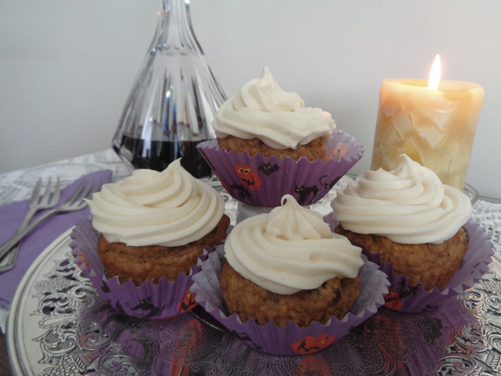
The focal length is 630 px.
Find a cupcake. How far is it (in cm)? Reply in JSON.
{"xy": [288, 282], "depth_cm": 28.4}
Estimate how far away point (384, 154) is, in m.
0.413
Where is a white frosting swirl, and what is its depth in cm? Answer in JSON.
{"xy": [402, 205], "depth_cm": 32.3}
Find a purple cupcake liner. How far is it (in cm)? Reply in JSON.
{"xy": [290, 331], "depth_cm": 28.4}
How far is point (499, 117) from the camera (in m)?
0.460
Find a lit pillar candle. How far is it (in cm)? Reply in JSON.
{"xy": [428, 124], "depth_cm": 38.3}
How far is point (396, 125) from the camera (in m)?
0.397
